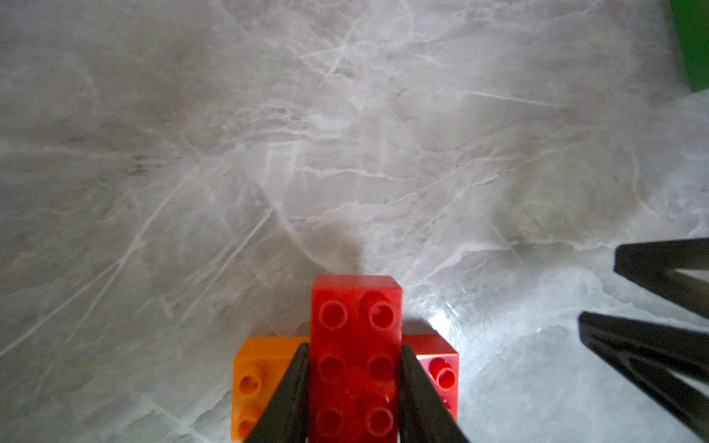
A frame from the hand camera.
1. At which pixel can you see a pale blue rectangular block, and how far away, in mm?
no pale blue rectangular block in view
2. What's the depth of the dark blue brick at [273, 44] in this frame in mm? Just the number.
not in the image
